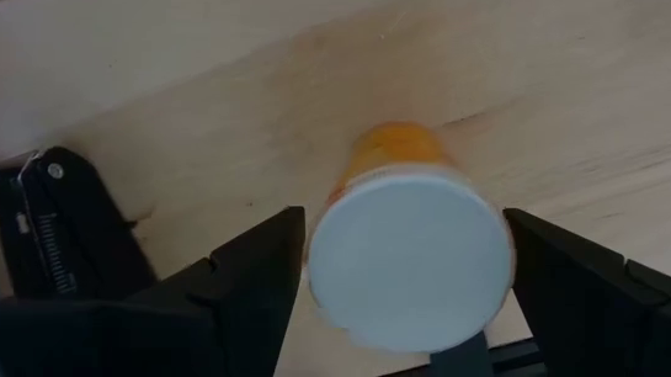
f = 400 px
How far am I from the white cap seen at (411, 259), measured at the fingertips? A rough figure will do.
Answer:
3 cm away.
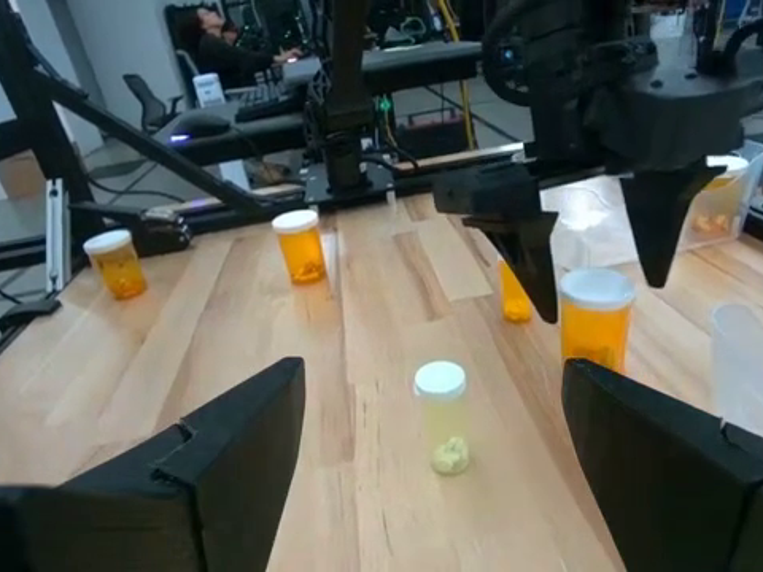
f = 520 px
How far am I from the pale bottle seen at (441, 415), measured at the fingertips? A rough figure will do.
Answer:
17 cm away.
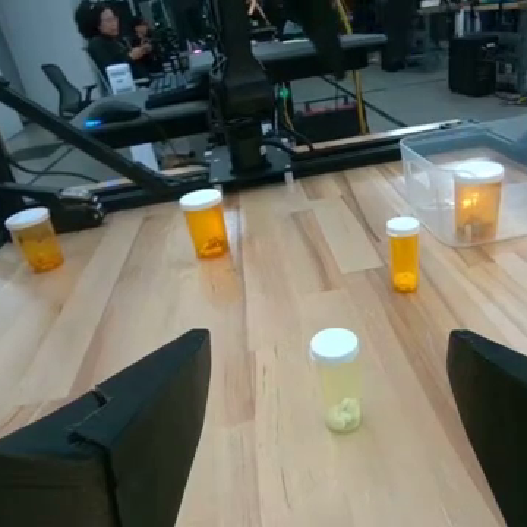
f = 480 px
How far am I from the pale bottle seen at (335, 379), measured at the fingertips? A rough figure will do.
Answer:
17 cm away.
